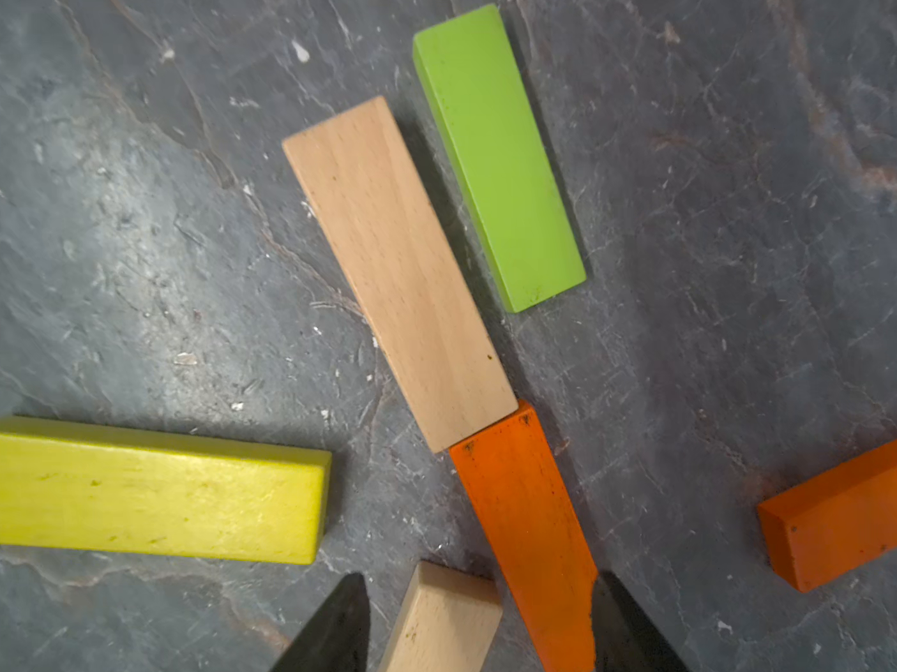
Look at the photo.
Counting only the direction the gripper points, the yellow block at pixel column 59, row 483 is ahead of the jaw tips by 2.7 cm.
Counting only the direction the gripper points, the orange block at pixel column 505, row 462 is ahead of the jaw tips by 4.7 cm.
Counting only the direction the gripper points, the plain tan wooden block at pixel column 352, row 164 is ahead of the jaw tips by 6.5 cm.
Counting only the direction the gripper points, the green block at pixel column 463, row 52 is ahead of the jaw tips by 8.0 cm.
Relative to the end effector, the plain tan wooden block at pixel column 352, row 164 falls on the left.
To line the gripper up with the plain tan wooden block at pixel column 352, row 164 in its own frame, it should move 3.6 cm to the left and 8.1 cm up.
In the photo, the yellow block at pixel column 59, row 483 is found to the left of the gripper.
